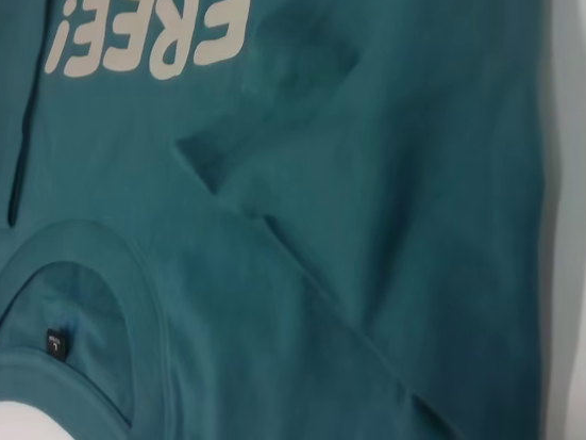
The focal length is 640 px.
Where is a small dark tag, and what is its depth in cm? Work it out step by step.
Pixel: (55, 343)
Edges: (56, 331), (56, 358)
Apparent size = 358 - 331 = 27 px
True size ~ 1.4 cm
Depth = focal length * true size / apparent size = 640 * 1.4 / 27 = 33.2 cm
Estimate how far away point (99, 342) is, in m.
0.32
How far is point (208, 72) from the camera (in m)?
0.31
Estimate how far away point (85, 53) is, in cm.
39.1
